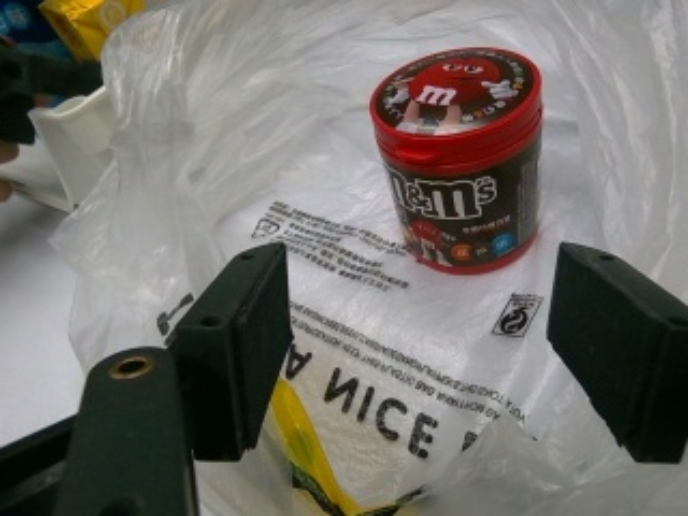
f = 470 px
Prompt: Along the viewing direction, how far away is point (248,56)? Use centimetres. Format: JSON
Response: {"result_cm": 25.9}

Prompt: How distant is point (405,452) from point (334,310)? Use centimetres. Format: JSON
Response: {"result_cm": 7.2}

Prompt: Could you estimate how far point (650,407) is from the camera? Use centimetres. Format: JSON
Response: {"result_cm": 7.0}

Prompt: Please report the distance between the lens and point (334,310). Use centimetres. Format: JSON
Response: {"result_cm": 21.3}

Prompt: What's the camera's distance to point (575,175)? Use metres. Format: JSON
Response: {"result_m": 0.226}

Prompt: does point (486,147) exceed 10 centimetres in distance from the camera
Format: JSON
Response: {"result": true}

